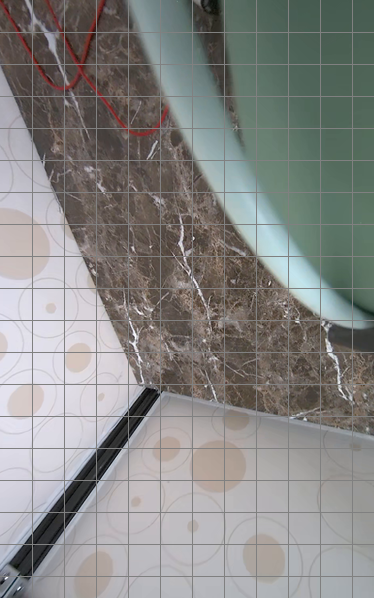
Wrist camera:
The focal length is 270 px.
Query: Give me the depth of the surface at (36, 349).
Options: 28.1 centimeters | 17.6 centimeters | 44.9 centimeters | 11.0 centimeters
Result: 44.9 centimeters
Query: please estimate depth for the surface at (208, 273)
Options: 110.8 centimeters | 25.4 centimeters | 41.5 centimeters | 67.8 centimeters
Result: 41.5 centimeters
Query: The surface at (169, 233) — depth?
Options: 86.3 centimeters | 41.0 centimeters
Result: 41.0 centimeters
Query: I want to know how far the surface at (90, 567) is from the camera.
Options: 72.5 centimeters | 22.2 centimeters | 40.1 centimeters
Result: 40.1 centimeters
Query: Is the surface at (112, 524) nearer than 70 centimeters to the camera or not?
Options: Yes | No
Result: Yes
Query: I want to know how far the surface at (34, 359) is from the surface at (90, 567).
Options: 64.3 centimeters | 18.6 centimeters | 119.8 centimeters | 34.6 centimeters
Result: 34.6 centimeters
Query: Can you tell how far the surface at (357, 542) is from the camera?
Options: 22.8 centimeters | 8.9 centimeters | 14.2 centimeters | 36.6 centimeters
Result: 36.6 centimeters
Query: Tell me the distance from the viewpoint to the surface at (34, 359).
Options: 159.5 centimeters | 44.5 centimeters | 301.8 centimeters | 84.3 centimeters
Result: 44.5 centimeters
